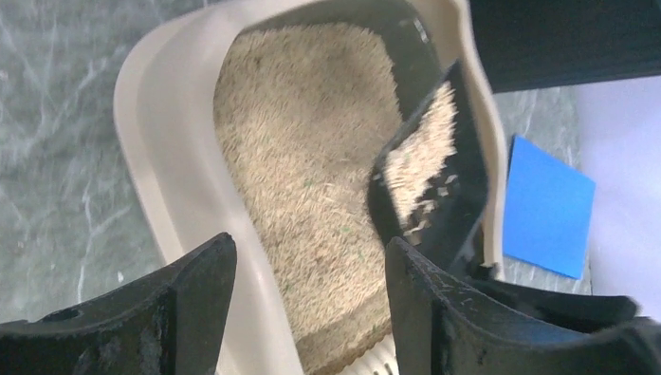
**Question:** Could you estimate how much farther the spot at pixel (350,88) is from the camera than the spot at pixel (27,128) (centimeters)?
**Answer:** 13.0 cm

**Question:** Give the depth of the spot at pixel (404,60) relative to the camera. Measure in centimeters.
**Answer:** 38.0 cm

**Question:** What's the distance to the spot at pixel (470,208) from the camera position (centimeters)?
**Answer:** 28.4 cm

**Question:** Say the depth of the spot at pixel (653,141). Measure in centimeters.
**Answer:** 64.1 cm

